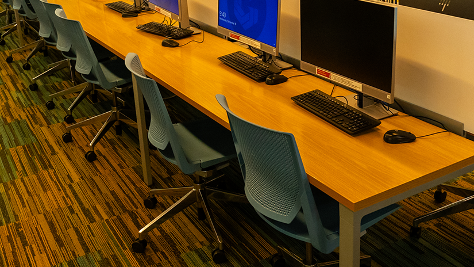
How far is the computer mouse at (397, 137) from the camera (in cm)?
207.4
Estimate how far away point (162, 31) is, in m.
3.775
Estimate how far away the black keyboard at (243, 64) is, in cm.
298.2
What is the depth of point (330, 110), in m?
2.332
